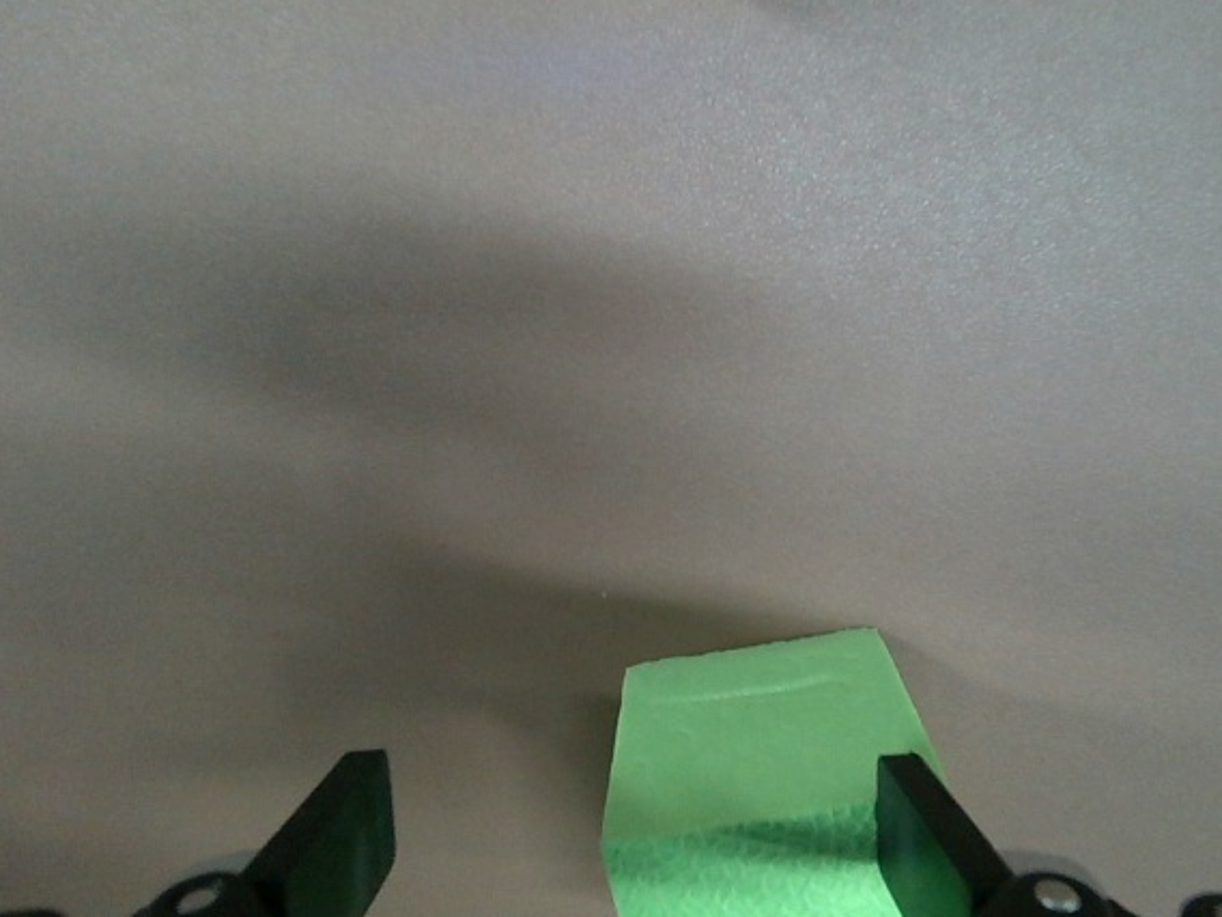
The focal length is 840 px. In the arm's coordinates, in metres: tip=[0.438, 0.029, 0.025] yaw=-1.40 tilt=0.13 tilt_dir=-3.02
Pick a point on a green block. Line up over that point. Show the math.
Green block: at (739, 827)
Going straight down, the gripper lands at: (639, 758)
Error right in the picture ≈ 0.018 m
Error up in the picture ≈ 0.005 m (measured in the arm's xy plane; from this camera angle, the point appears below the landing spot)
Picture right, in the arm's axes = (cos(yaw), sin(yaw)) = (cos(-1.40), sin(-1.40)) = (0.170, -0.985)
Picture up, in the arm's axes = (-sin(yaw), cos(yaw)) = (0.985, 0.170)
Move = error right × picture right + error up × picture up = 0.018 × (0.170, -0.985) + 0.005 × (0.985, 0.170) = (0.008, -0.017) m
New position = tip + move = (0.438, 0.029) + (0.008, -0.017) = (0.446, 0.012) m
Length of the move = √(0.008² + (-0.017)²) = 0.019 m
Lined up already (within 0.02 m)? 0.019 < 0.02, so yes
